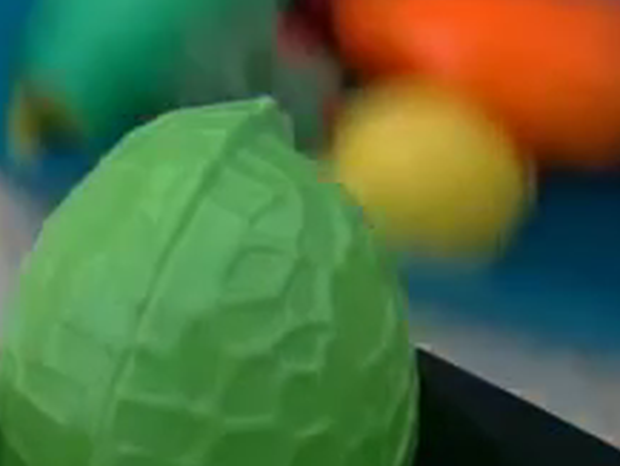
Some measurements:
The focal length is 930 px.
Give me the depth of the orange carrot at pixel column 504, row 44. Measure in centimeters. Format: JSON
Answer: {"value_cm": 22.4}
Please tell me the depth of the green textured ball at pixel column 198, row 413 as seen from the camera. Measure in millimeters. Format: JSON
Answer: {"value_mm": 85}
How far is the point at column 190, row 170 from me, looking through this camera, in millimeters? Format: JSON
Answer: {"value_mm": 93}
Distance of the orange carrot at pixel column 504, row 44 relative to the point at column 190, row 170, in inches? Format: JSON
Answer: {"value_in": 5.7}
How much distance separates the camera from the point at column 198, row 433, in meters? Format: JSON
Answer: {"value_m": 0.085}
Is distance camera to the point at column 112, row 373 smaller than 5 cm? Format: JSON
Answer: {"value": false}
